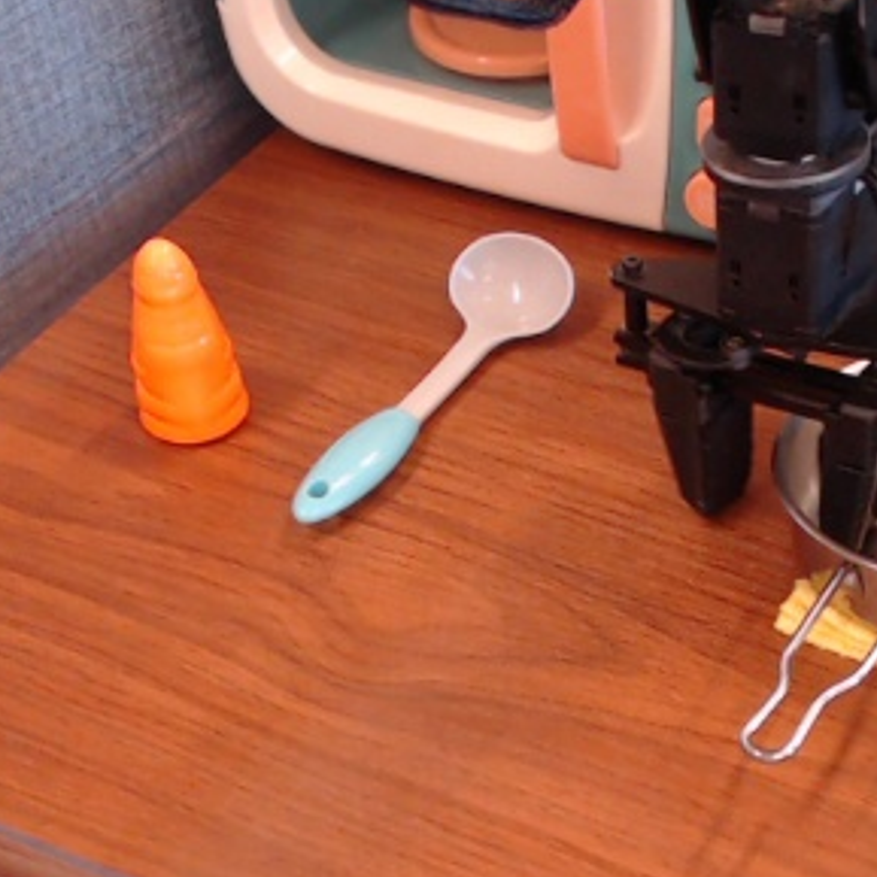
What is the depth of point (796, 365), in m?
0.478
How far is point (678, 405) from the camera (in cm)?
48.7
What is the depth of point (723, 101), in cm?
42.5
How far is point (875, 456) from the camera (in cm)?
46.3
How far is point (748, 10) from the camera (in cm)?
41.0
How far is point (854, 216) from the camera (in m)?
0.450
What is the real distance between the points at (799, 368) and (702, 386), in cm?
2.6
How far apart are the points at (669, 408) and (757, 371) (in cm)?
2.7
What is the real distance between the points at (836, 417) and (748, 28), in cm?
9.8
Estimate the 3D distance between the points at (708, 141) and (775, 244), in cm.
2.9
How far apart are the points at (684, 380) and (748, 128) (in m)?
0.075
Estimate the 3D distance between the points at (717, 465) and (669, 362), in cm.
4.1
